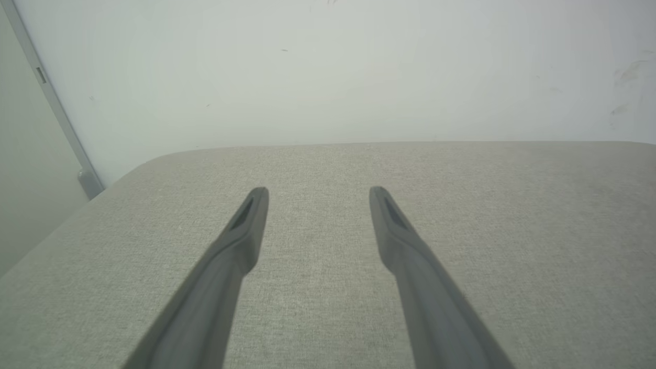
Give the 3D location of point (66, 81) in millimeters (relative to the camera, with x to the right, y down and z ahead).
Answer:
(-680, -266, 617)

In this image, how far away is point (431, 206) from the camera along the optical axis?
1.014ft

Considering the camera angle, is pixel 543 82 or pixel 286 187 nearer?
pixel 286 187

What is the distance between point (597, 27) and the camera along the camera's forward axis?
0.523 metres

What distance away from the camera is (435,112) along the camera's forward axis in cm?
64.2

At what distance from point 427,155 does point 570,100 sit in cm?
50.9

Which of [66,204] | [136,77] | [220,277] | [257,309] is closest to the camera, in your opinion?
[220,277]

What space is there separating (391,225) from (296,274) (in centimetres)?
17.8

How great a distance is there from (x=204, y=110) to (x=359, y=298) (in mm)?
629

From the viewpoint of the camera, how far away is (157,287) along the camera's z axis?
0.768ft

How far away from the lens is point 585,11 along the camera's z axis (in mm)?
509

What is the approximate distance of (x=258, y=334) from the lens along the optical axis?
0.652ft

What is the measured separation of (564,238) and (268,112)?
612 mm

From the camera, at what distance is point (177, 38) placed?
1.842ft

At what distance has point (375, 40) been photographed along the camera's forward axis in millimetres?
557

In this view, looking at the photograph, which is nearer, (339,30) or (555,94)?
(339,30)

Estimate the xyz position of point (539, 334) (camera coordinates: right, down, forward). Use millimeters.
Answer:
(163, 116, 190)

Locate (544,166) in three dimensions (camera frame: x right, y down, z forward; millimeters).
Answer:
(336, -27, 383)

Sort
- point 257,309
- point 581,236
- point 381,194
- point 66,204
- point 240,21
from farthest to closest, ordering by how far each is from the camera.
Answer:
point 66,204
point 240,21
point 581,236
point 257,309
point 381,194

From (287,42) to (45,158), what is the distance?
70.0cm

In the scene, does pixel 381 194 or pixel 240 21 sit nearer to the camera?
pixel 381 194

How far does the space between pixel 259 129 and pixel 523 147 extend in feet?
1.938

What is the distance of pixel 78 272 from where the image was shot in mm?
255
